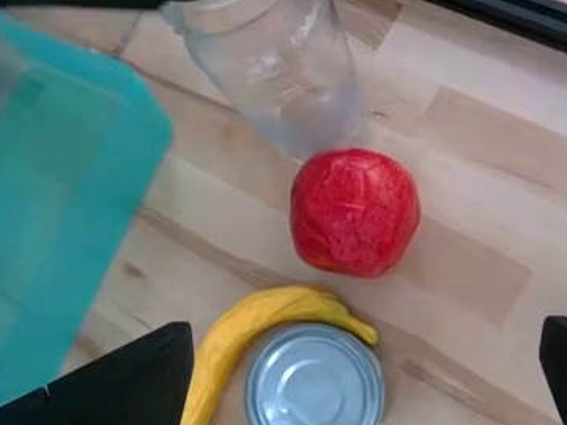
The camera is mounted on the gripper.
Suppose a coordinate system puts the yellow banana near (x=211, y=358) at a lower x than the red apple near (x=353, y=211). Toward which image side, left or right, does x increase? right
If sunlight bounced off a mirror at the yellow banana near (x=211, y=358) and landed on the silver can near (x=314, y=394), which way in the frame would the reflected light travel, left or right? right
